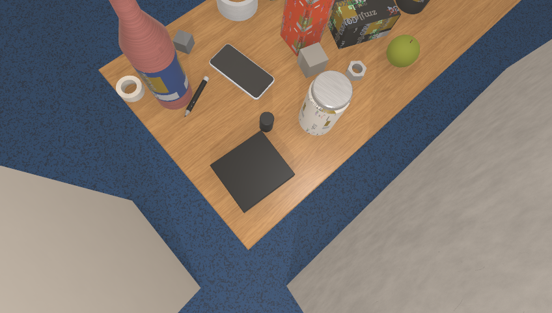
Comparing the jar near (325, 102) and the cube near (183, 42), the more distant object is the cube.
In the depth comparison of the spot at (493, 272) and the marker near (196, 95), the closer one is the spot at (493, 272).
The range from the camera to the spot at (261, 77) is 65.5 cm.
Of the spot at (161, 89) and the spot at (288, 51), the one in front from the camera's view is the spot at (161, 89).
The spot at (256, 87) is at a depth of 64.8 cm.
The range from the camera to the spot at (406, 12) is 73.8 cm.
